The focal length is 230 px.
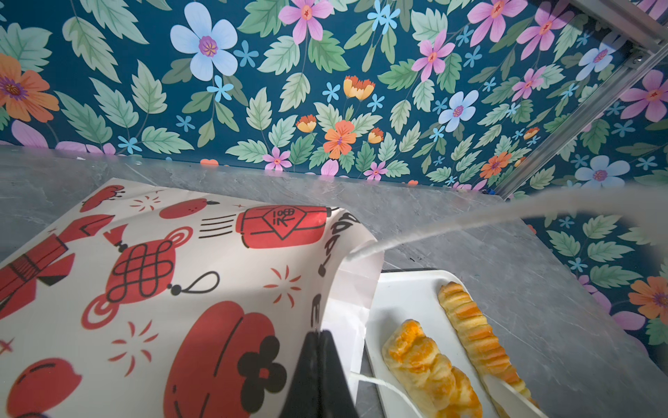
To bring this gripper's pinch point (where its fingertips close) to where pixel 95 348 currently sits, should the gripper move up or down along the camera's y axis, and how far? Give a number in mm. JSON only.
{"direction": "down", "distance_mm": 28}

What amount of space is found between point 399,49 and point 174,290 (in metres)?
0.457

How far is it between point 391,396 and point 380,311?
0.095 meters

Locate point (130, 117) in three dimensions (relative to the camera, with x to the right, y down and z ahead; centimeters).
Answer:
(-30.5, -14.2, 37.5)

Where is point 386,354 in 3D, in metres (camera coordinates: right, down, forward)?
(0.080, 0.162, 0.283)

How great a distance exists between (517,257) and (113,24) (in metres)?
0.821

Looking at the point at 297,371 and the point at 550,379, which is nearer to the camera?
the point at 297,371

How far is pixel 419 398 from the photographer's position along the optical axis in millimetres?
259

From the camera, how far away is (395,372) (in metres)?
0.275

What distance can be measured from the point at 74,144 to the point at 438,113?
67.7 centimetres

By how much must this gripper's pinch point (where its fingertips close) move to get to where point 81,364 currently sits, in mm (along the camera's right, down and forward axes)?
(-142, 35, 45)

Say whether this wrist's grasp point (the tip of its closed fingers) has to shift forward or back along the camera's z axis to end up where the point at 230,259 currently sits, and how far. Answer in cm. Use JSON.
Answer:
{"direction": "forward", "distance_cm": 7.9}

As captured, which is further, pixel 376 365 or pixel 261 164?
pixel 261 164

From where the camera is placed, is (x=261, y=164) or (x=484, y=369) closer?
(x=484, y=369)

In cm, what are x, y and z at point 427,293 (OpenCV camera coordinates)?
(17.7, 12.7, 38.8)

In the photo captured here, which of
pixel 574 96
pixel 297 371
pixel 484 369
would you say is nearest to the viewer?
pixel 297 371

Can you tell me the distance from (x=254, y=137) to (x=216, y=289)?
345 mm

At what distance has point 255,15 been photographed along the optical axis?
0.326 meters

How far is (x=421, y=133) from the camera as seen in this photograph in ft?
1.751

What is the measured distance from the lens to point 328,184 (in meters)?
0.505

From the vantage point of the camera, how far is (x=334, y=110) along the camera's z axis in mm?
448

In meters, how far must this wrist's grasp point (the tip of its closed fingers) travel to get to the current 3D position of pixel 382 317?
0.273

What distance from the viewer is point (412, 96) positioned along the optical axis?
46.4cm

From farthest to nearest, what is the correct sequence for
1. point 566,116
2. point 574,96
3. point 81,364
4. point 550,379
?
1. point 566,116
2. point 574,96
3. point 550,379
4. point 81,364

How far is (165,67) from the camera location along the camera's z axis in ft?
1.118

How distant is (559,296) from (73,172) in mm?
911

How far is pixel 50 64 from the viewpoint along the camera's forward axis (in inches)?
12.14
